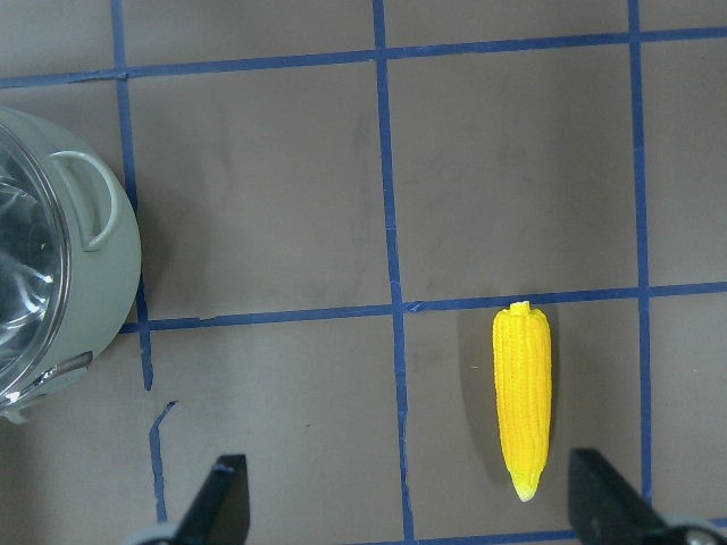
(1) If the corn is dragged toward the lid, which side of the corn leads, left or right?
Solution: left
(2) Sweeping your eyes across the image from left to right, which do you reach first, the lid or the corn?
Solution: the lid
